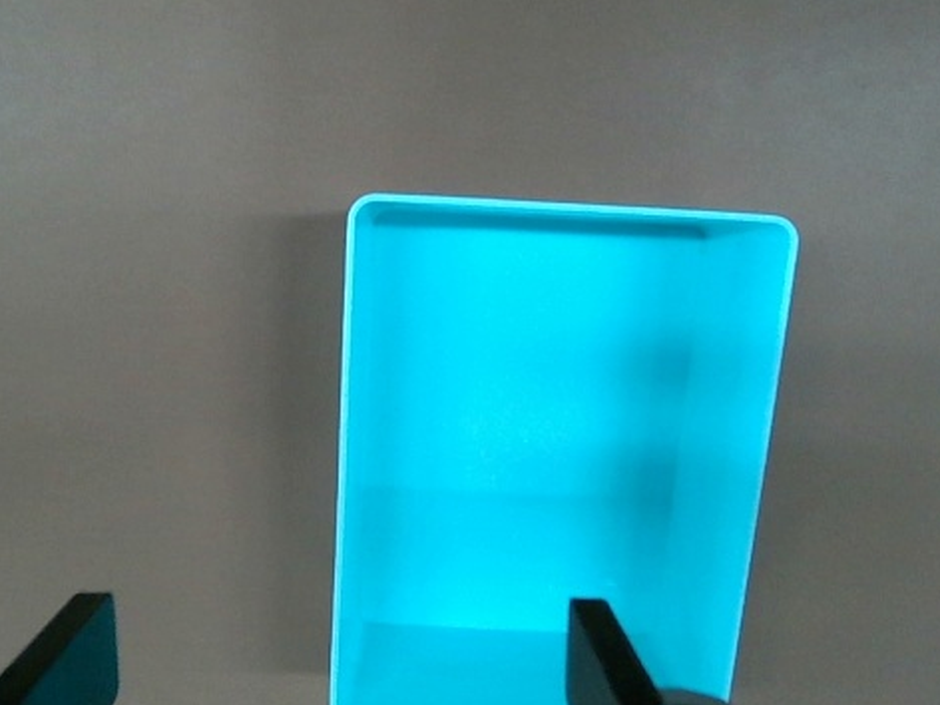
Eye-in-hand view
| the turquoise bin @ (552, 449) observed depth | 52.2 centimeters. |
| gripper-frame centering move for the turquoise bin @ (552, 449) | Right 11.8 centimeters and down 6.0 centimeters. |
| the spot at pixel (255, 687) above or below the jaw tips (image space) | Below. |
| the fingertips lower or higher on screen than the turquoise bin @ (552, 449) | Lower. |
